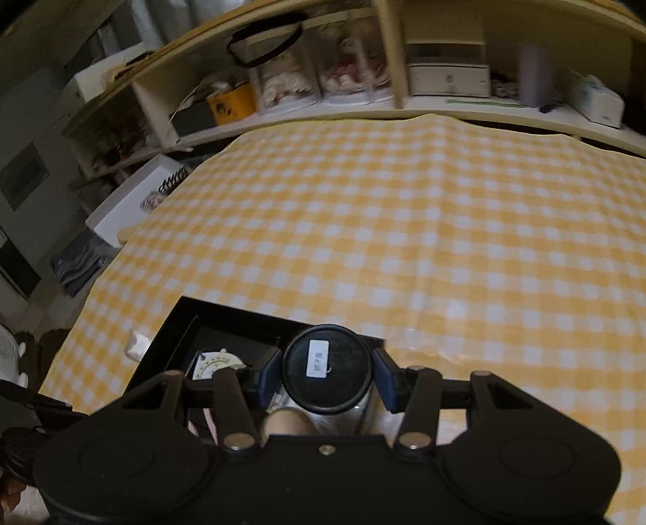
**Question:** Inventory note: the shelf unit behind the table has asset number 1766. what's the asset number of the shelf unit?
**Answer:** The shelf unit's asset number is 1766.

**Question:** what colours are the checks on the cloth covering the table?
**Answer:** Yellow and white

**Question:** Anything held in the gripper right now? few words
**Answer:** Can't tell for sure from here

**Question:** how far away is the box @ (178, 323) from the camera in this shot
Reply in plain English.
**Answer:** The camera is 10.3 inches from the box @ (178, 323).

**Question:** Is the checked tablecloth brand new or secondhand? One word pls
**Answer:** Unknown

